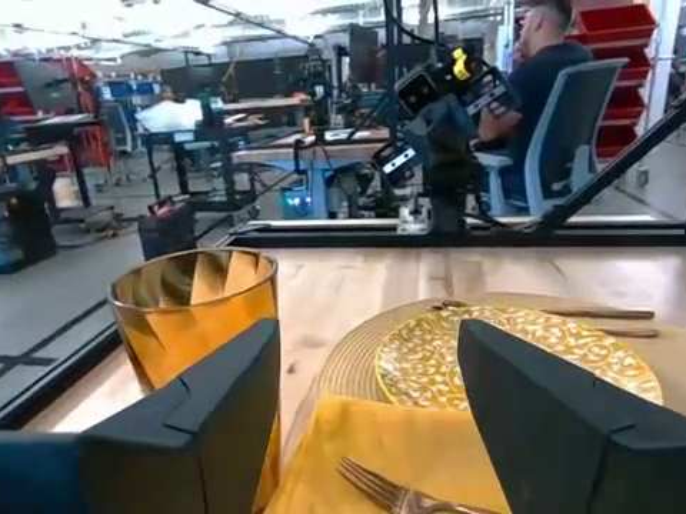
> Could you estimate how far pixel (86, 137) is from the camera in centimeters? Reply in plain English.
Looking through the camera, pixel (86, 137) is about 400 centimetres away.
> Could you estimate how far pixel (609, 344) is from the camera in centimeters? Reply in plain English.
Looking through the camera, pixel (609, 344) is about 41 centimetres away.
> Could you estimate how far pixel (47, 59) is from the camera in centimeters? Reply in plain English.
Looking through the camera, pixel (47, 59) is about 386 centimetres away.
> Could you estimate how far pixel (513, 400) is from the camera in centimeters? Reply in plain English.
Looking through the camera, pixel (513, 400) is about 8 centimetres away.
